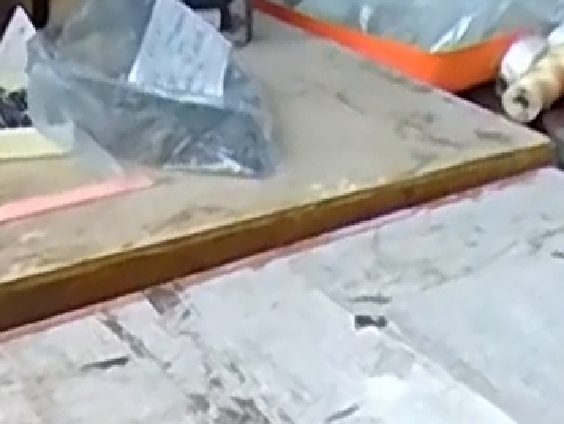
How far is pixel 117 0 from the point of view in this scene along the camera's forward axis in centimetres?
80.5

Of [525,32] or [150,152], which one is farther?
[525,32]

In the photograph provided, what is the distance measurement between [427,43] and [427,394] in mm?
570

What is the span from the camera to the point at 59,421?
0.517 meters

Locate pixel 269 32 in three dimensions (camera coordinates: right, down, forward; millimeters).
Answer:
(-12, -163, 1015)

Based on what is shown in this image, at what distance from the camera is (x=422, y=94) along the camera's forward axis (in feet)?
2.984

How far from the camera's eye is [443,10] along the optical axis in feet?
3.674

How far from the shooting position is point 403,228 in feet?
2.327

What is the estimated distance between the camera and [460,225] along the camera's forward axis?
71.4 cm

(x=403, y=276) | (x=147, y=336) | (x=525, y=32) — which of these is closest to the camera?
(x=147, y=336)

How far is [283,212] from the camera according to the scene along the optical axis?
27.40 inches

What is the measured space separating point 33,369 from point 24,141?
0.757 feet

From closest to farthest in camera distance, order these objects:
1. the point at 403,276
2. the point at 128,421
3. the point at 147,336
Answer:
the point at 128,421
the point at 147,336
the point at 403,276

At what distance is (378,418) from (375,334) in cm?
7.0

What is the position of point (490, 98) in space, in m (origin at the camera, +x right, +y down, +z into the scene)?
(0.198, -0.107, 1.076)

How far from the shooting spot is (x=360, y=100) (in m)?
0.890

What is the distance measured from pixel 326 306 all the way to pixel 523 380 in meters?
0.114

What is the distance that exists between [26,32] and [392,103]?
0.322 m

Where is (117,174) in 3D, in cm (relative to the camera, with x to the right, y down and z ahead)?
(-10.8, -2.4, 72.6)

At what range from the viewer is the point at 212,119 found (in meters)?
0.767

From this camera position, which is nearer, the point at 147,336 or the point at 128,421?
the point at 128,421

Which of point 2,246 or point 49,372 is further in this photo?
point 2,246

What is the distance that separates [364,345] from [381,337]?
0.054ft
